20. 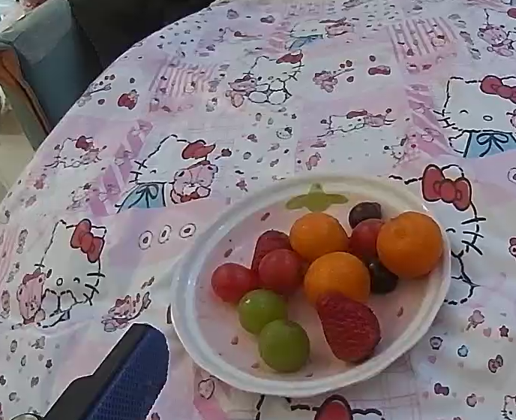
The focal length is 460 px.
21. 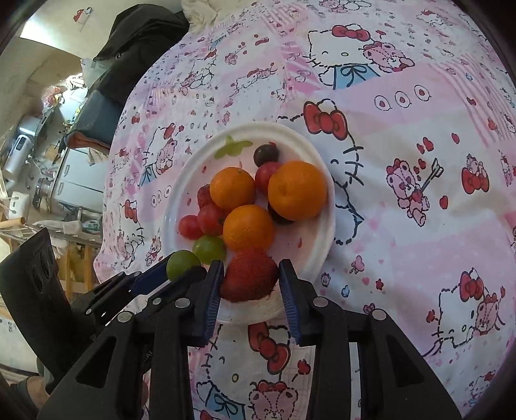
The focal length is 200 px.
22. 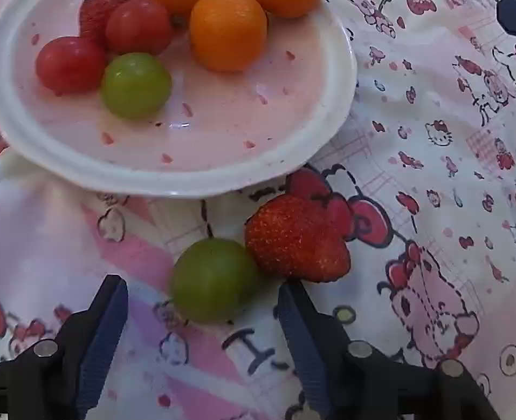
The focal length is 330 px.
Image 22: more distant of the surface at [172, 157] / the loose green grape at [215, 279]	surface at [172, 157]
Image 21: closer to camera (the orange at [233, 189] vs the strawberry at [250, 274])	strawberry
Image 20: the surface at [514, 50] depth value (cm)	44.8
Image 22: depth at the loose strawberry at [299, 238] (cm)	11.6
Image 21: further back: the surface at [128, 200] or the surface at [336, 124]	surface at [128, 200]
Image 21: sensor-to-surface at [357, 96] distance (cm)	13.3
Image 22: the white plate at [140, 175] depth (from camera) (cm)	11.5
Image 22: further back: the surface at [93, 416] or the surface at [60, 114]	surface at [60, 114]
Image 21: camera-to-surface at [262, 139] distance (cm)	18.9
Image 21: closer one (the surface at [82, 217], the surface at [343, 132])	surface at [343, 132]
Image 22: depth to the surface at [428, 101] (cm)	18.1
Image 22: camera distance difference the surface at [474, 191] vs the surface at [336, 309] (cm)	4.2
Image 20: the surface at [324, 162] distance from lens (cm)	40.7
